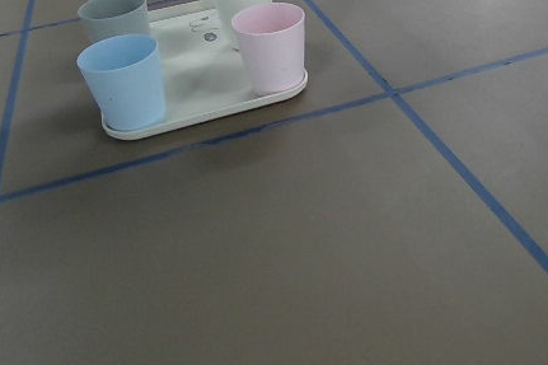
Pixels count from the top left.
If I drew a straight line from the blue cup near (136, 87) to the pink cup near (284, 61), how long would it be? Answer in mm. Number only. 147
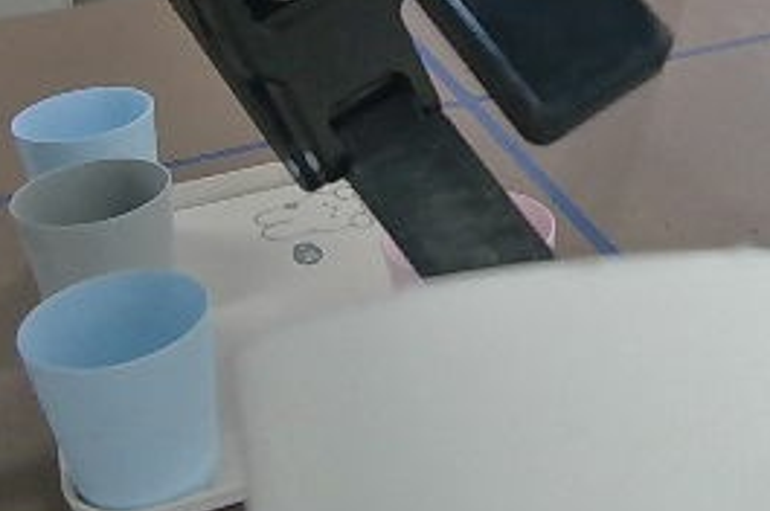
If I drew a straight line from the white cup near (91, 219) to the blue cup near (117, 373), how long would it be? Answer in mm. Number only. 189
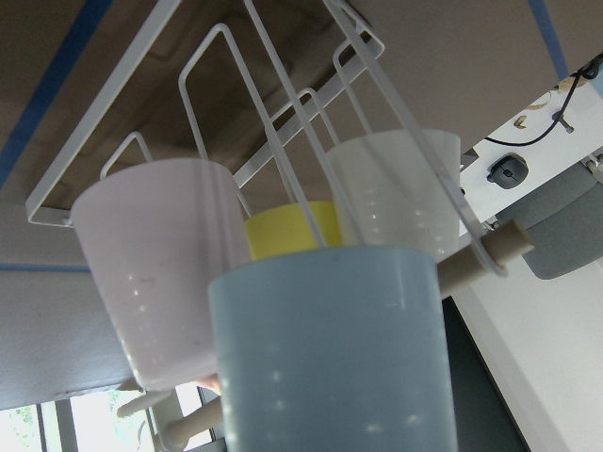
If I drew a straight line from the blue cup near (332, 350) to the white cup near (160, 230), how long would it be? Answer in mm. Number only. 99
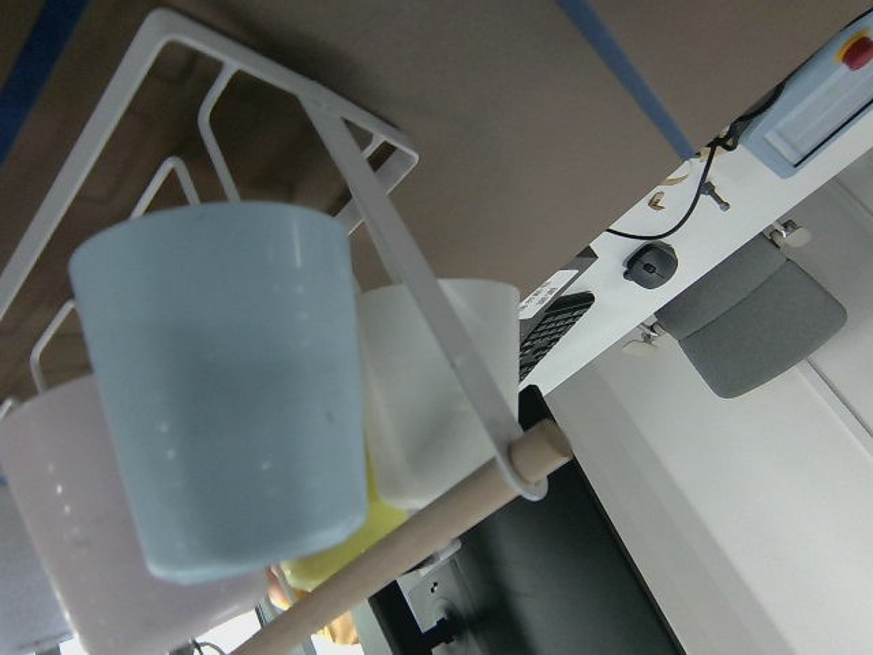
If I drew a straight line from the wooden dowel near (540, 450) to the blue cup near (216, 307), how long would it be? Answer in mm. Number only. 95
